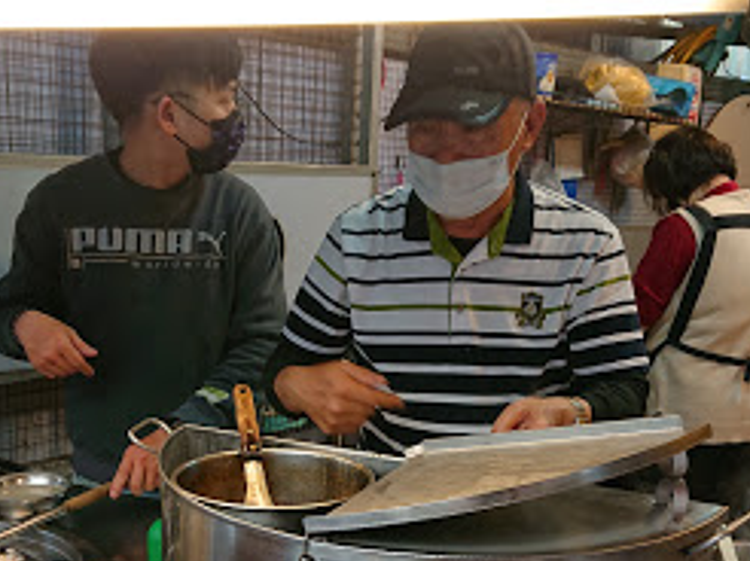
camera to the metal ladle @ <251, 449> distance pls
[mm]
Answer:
Roughly 1562 mm from the viewpoint.
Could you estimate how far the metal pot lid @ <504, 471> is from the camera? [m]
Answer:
I'd estimate 1.283 m.
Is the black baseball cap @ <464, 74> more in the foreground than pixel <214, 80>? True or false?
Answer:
true
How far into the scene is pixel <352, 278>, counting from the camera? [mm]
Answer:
Pixel <352, 278> sits about 2347 mm away.
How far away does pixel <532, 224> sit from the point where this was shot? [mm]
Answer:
That's 2265 mm.
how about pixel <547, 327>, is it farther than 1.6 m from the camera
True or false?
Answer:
true
